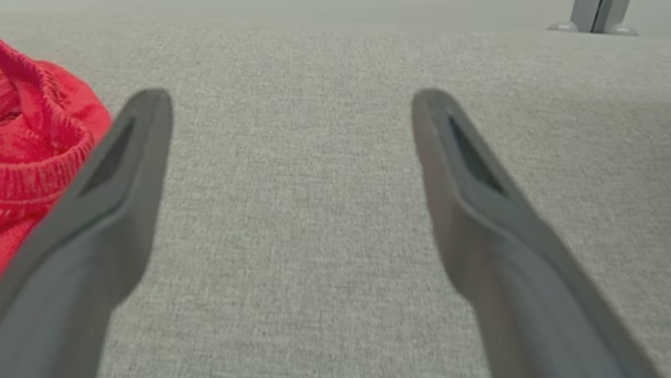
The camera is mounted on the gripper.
In camera coordinates, the point at column 291, row 138 has a depth of 13 in.
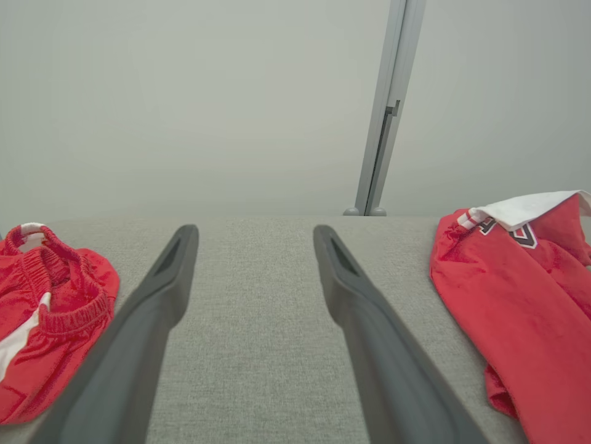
In camera coordinates, the point at column 546, row 69 has a depth of 26 in.
